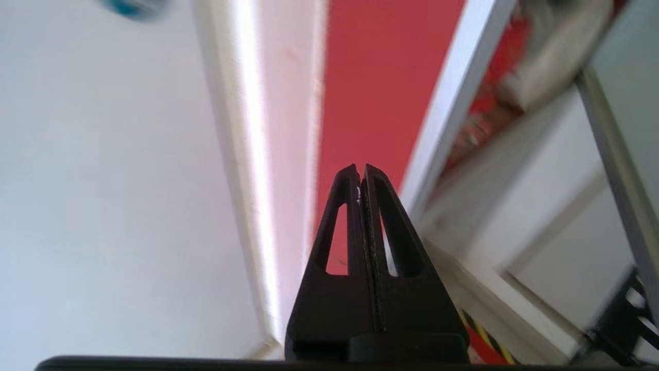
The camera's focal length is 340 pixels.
[request] distance from the surface at (406, 189) to the surface at (567, 159), in millimeters?
[reply] roughly 754 millimetres
[request] Who is nearer to the camera, the surface at (567, 159) or the surface at (516, 256)?
[reply] Closer: the surface at (567, 159)
[request] Nearer to camera: the surface at (82, 97), or the surface at (158, 131)?
[reply] That would be the surface at (82, 97).
[request] Give me the range from the camera to the surface at (619, 74). (Unit: millimeters)
[reply] It's roughly 584 millimetres from the lens.
